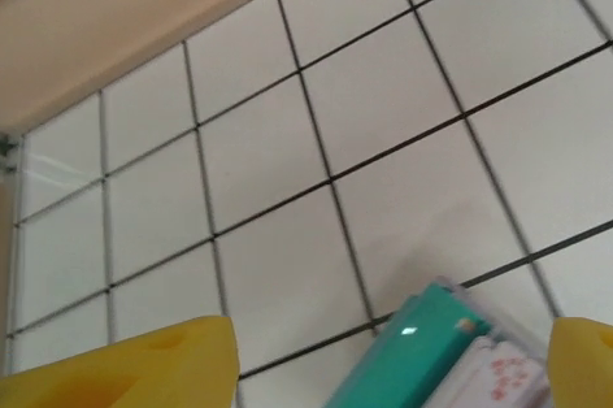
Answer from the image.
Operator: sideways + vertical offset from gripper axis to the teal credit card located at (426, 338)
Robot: right: 1.6 centimetres; down: 9.9 centimetres
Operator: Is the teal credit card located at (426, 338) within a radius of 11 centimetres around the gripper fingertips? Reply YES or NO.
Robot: NO
